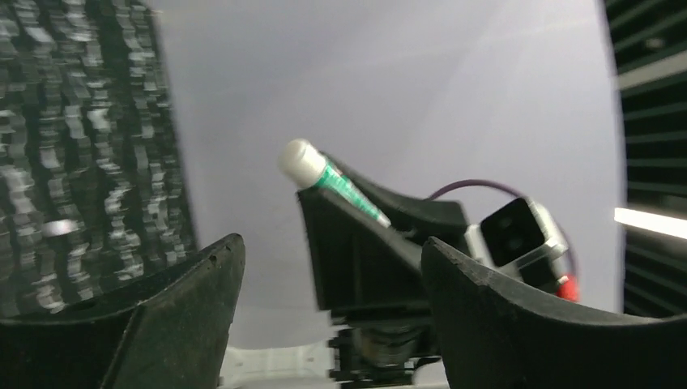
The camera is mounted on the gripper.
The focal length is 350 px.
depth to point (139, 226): 657 millimeters
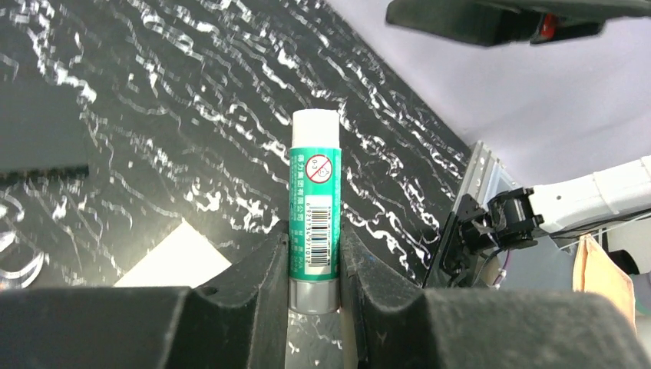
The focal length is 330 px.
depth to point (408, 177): 615 millimeters
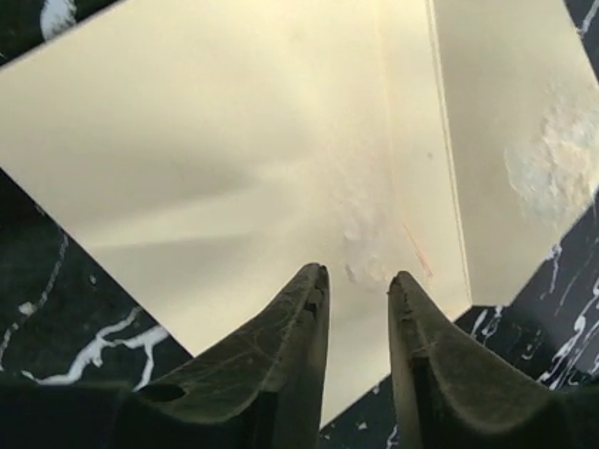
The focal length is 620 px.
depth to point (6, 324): 158 millimeters
